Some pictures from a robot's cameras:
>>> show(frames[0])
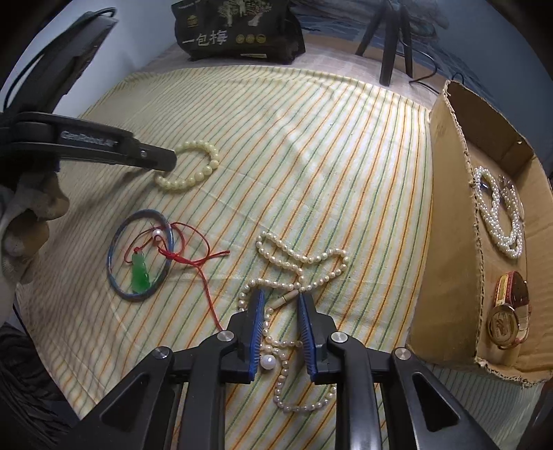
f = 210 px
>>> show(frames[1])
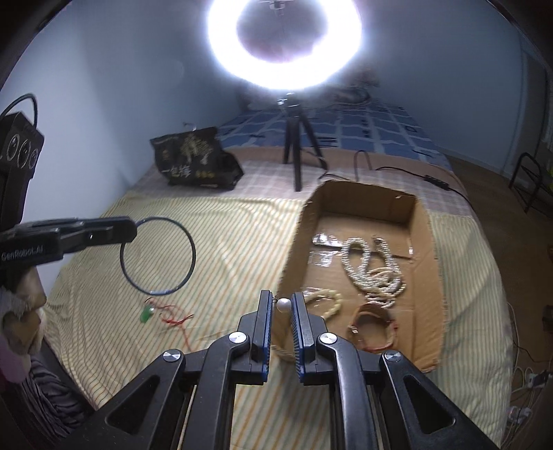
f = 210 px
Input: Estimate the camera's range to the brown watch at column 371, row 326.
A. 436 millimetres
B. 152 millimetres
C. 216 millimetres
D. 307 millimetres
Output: C
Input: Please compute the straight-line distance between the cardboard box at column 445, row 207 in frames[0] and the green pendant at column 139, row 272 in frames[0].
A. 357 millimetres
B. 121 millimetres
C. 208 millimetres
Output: C
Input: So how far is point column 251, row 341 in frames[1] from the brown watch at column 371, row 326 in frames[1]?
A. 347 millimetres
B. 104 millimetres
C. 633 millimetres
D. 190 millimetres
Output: D
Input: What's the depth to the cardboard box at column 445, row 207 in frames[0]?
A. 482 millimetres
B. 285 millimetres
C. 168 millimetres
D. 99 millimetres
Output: D
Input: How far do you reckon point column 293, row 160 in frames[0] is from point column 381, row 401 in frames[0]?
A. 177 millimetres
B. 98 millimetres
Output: A
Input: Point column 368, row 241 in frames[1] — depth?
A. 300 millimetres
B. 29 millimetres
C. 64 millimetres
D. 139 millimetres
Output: A
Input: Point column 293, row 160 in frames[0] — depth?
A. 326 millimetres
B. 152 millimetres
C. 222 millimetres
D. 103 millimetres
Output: B
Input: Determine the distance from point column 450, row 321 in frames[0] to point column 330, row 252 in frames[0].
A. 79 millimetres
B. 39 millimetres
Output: A
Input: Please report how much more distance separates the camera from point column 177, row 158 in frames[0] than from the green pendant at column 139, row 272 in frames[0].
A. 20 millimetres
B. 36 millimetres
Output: B
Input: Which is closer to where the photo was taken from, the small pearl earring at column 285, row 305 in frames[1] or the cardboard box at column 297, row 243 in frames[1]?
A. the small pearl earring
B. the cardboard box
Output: A
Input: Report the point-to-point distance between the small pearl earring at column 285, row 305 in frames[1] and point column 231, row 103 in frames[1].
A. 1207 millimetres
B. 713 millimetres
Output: A
